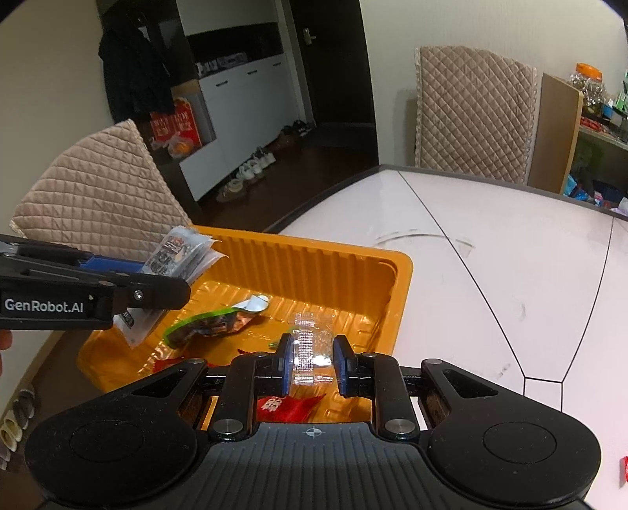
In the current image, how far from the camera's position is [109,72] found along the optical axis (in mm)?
1201

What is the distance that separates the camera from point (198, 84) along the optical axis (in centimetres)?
161.8

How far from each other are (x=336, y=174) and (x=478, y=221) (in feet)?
5.946

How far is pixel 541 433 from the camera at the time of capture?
0.043 meters

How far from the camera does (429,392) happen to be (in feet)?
0.255

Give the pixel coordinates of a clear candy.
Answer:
(311, 343)

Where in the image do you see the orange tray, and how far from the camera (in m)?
[341, 258], 0.259 m

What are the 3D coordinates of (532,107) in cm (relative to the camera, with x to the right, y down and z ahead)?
(72.3, -54.4, 65.4)

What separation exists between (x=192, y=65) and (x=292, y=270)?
6.744 feet

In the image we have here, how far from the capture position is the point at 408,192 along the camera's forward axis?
1.403 ft

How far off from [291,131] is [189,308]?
2685mm

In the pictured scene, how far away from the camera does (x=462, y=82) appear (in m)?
0.737

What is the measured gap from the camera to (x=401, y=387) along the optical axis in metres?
0.074

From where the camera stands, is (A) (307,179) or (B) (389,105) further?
(A) (307,179)

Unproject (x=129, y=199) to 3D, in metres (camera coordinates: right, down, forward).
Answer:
(-0.494, -0.191, 0.655)

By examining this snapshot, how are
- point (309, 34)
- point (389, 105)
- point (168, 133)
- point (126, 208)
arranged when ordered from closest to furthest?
point (126, 208) < point (389, 105) < point (168, 133) < point (309, 34)

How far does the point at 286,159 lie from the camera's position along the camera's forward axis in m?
2.403

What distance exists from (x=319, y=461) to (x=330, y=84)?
313.9 centimetres
